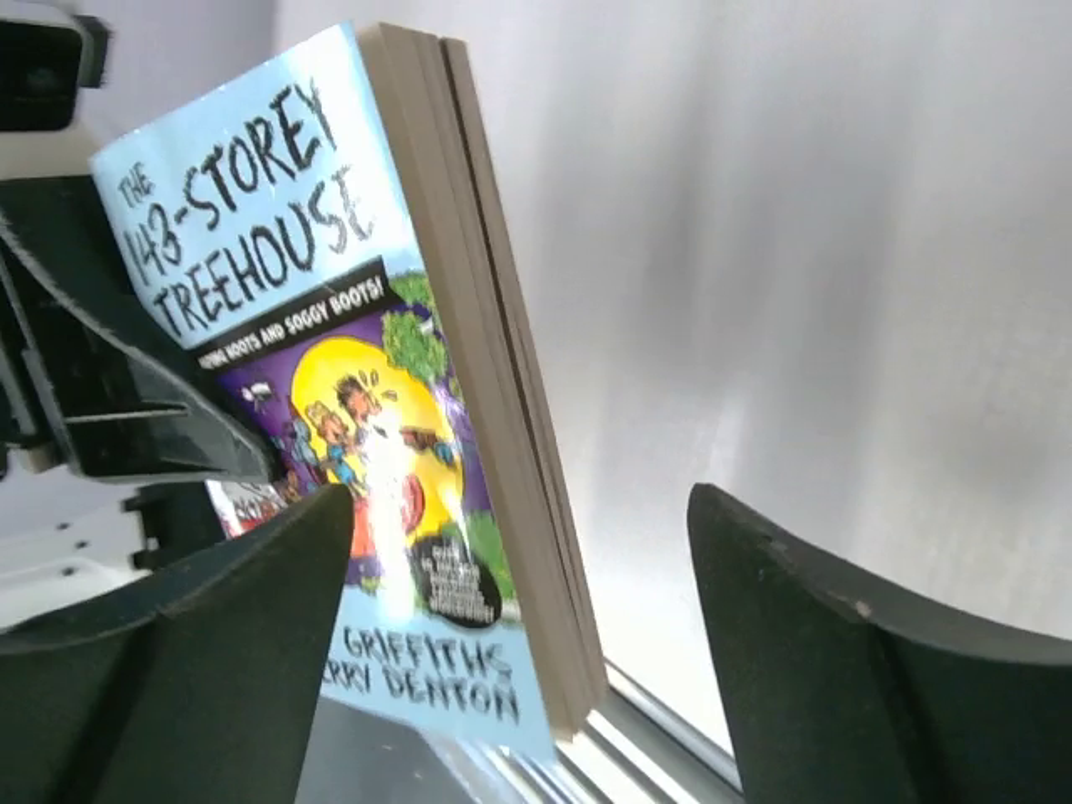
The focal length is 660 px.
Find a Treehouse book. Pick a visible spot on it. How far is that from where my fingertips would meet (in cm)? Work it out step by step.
Where the fingertips would meet: pixel (519, 497), depth ≈ 14.9 cm
Treehouse book: pixel (255, 205), depth ≈ 16.4 cm
Forward = object depth - fingertip depth = 16.4 - 14.9 = 1.5 cm
Right of the fingertips ≈ -6.7 cm
Down from the fingertips ≈ -7.1 cm
Total distance = √(forward² + right² + down²) = √(1.5² + (-6.7)² + (-7.1)²) = 9.9 cm
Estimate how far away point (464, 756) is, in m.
0.450
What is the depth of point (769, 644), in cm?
9.9
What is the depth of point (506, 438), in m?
0.164
